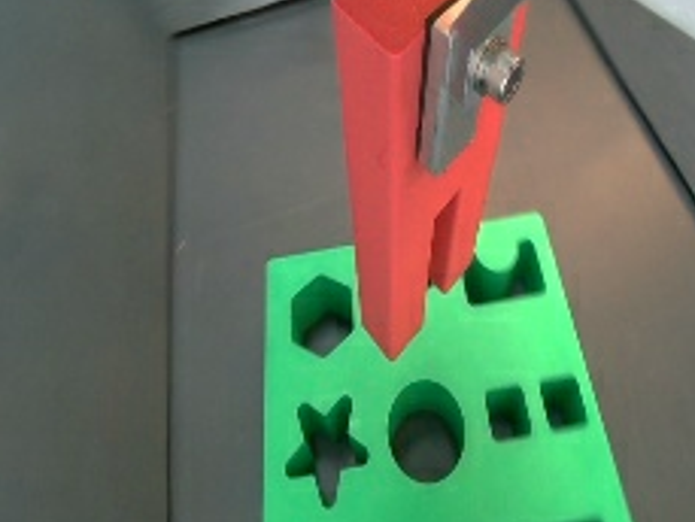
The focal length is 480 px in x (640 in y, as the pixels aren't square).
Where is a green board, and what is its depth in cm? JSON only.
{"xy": [517, 481], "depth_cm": 30.6}
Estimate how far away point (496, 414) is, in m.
0.357
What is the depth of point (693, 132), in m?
0.456
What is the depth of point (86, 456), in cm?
32.8
